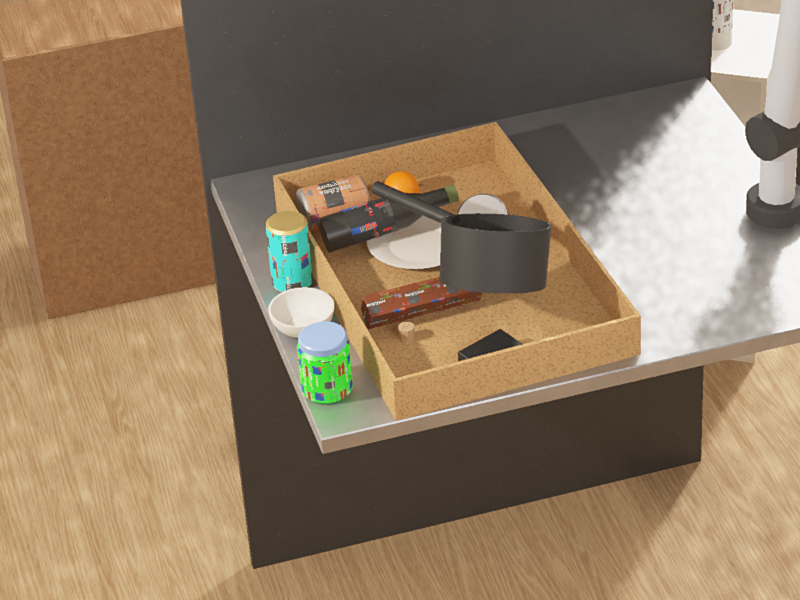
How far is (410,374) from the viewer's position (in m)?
3.537

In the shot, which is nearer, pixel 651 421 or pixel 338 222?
pixel 338 222

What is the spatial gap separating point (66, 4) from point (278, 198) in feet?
4.360

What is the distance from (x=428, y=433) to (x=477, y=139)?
29.32 inches

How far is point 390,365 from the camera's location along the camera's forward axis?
144.62 inches

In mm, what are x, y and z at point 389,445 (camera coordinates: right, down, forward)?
(-20, 279, 4585)

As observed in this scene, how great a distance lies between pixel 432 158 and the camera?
4070 mm

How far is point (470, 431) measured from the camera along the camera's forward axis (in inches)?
182.06

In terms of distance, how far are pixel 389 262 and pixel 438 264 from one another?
8.0 cm

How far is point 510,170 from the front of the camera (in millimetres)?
4049

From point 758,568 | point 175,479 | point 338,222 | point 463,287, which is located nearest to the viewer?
point 463,287

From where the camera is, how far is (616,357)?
11.980ft

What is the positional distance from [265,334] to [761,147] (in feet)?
3.335

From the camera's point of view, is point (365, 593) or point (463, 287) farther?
point (365, 593)

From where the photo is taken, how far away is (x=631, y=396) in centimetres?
469.4

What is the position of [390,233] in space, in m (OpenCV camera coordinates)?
(-0.016, -0.110, 3.944)

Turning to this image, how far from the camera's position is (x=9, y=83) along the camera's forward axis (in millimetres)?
4989
